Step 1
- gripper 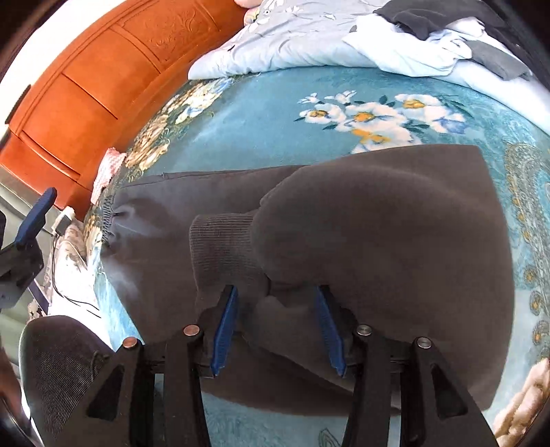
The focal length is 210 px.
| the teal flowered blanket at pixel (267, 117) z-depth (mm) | 291 |
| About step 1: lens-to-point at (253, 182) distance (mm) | 202 |
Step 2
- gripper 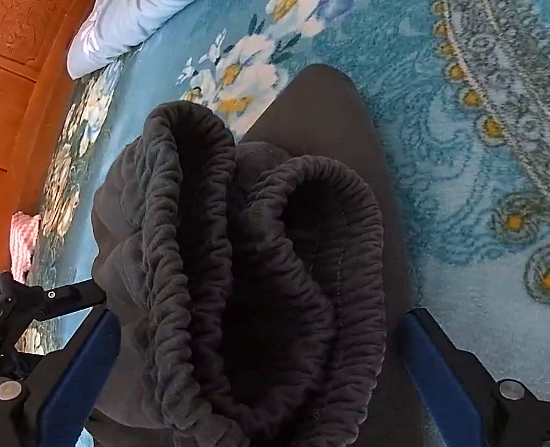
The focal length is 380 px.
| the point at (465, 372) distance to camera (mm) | 80 |
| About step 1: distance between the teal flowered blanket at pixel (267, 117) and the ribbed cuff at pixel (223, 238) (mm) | 237 |
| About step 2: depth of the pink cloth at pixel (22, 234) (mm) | 811 |
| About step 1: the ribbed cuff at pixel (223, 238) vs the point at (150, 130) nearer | ribbed cuff at pixel (223, 238) |
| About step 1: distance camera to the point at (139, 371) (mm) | 52 |
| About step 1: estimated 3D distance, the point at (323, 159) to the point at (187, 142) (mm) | 306 |
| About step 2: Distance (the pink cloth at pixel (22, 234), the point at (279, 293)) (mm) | 946 |
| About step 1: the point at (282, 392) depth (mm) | 123 |
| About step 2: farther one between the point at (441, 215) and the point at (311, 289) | point at (441, 215) |
